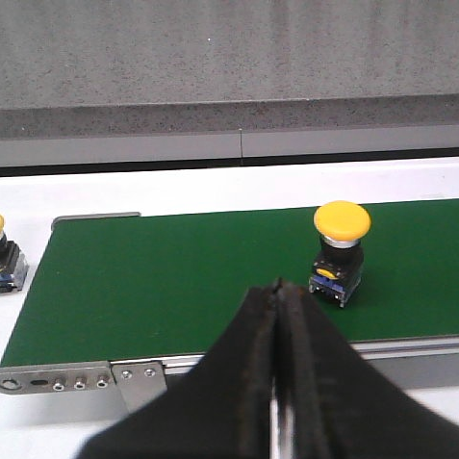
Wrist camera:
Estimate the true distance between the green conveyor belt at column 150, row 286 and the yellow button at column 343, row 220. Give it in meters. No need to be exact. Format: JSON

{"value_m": 0.16}

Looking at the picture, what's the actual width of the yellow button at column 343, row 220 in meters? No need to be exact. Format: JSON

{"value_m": 0.04}

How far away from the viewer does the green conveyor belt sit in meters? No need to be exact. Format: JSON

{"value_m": 0.37}

